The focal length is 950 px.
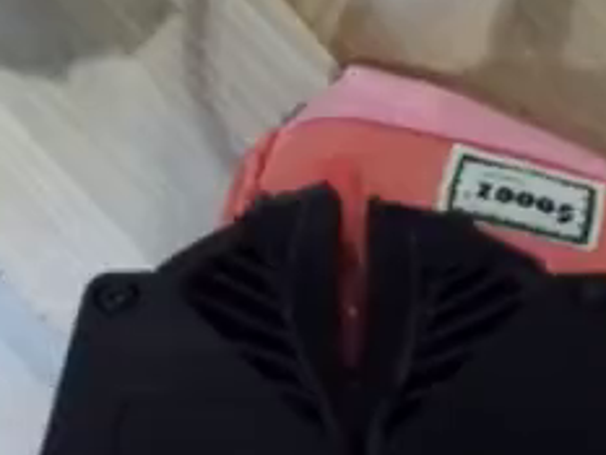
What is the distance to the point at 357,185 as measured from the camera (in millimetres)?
212

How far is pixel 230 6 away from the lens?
25.9cm

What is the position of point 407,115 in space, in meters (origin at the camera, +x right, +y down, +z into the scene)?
(0.025, -0.027, 0.228)

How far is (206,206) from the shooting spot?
11.37 inches

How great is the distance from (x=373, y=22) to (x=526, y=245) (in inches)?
3.05

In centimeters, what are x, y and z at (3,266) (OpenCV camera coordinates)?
(-9.8, 1.2, 32.0)

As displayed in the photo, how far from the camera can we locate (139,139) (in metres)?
0.285

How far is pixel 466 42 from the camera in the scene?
0.246m

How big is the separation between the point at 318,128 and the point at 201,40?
5.9cm

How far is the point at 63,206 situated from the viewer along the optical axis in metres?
0.303

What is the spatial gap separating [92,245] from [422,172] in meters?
0.133

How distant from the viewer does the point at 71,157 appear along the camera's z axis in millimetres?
294

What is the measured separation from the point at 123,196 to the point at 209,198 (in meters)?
0.028

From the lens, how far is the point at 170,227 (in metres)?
0.295

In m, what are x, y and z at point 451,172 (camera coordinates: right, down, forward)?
(0.034, -0.012, 0.214)

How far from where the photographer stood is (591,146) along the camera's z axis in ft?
0.815

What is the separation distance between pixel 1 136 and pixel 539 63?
0.540 ft

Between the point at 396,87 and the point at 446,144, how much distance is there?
3.0cm
